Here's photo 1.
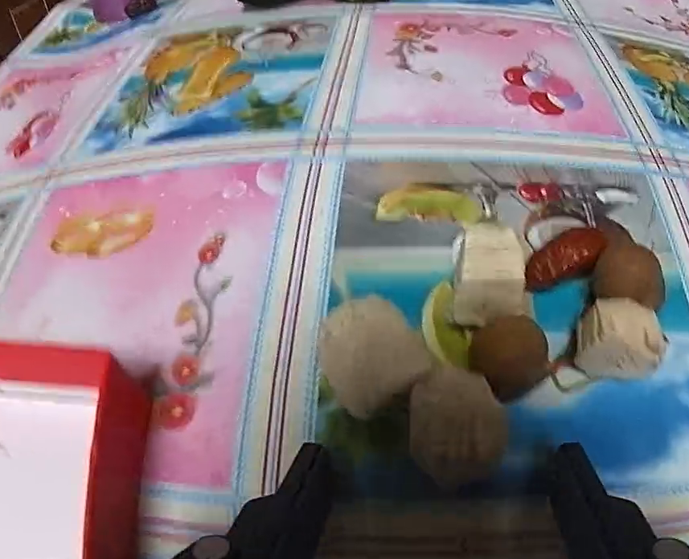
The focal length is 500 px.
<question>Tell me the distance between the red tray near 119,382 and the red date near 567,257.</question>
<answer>Approximately 13.4 centimeters.</answer>
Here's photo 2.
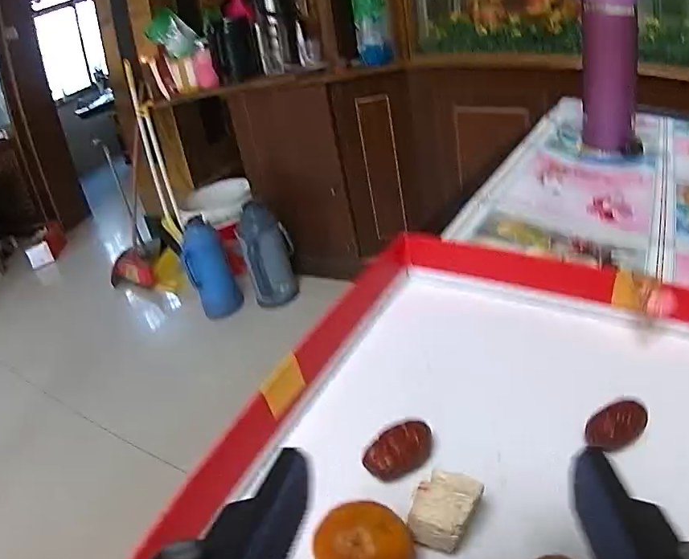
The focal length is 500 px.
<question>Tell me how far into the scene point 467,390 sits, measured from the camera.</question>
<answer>I'd say 21.9 centimeters.</answer>
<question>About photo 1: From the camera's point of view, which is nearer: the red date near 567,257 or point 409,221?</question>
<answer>That would be the red date near 567,257.</answer>
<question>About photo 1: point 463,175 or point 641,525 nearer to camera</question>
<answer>It's point 641,525.</answer>
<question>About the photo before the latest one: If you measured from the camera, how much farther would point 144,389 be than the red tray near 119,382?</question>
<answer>2.4 centimeters, approximately.</answer>
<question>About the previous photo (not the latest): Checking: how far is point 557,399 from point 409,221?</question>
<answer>~7.9 centimeters</answer>
